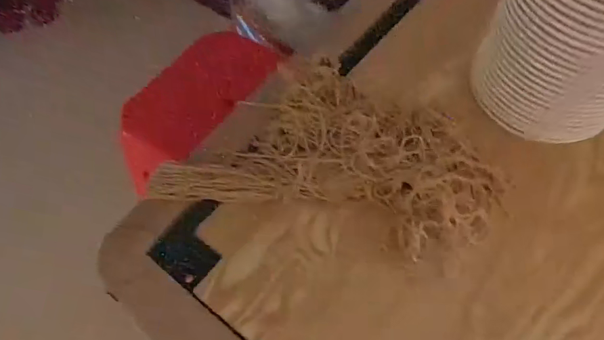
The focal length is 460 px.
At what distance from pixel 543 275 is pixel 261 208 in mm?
276

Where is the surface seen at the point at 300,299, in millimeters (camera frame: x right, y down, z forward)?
(-1, 121, 428)

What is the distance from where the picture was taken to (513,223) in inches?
17.70

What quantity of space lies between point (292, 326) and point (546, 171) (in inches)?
12.18

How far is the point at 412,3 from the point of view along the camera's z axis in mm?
631

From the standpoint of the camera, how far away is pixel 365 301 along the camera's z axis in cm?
42.5

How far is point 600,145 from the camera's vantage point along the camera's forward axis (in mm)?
505

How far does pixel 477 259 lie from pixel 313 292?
15.5 centimetres

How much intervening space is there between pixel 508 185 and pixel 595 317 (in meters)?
0.141

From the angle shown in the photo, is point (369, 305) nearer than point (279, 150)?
Yes

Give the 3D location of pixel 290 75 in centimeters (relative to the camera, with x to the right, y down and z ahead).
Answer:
(-1.3, -10.6, 51.4)

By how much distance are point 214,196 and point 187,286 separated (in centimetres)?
9.1

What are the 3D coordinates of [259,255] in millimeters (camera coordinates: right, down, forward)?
(-41, 84, 448)

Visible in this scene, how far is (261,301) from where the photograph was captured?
16.80 inches

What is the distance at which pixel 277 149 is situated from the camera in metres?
0.478

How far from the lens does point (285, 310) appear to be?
1.387ft

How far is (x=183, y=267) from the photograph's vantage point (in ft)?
1.422

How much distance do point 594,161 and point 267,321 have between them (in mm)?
387

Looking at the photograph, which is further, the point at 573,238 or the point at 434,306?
the point at 573,238

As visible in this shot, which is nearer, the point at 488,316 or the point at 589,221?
the point at 488,316

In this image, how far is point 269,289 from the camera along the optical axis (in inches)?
16.98
